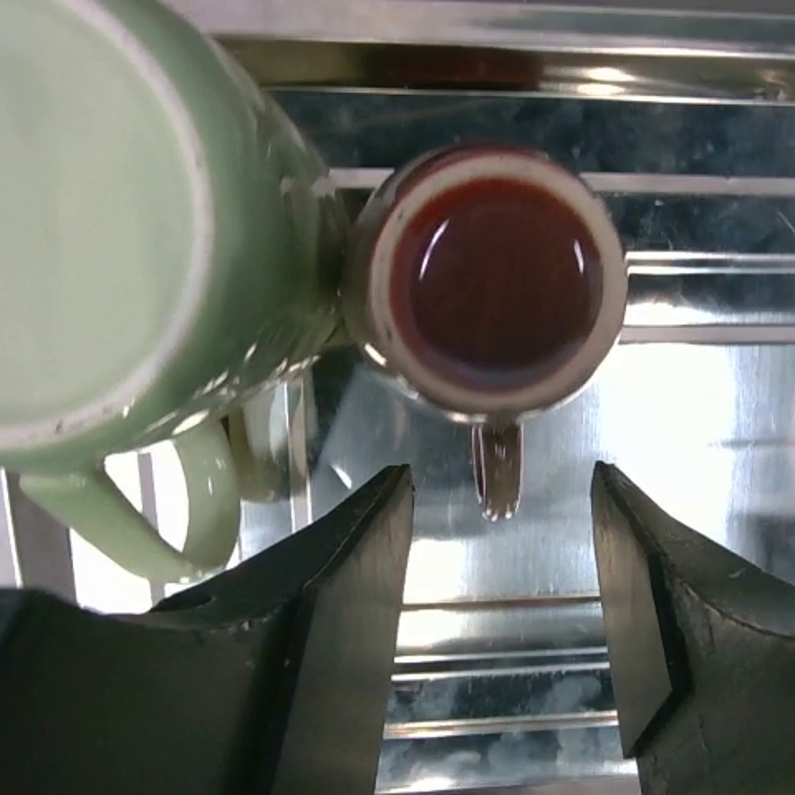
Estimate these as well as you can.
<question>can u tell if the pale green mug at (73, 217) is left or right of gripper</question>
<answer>left</answer>
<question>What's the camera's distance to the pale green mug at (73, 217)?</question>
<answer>92 mm</answer>
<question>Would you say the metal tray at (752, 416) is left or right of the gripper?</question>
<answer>right</answer>
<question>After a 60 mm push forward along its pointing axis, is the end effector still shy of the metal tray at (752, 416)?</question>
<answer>no</answer>
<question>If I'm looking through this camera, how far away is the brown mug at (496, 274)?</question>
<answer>100 mm</answer>
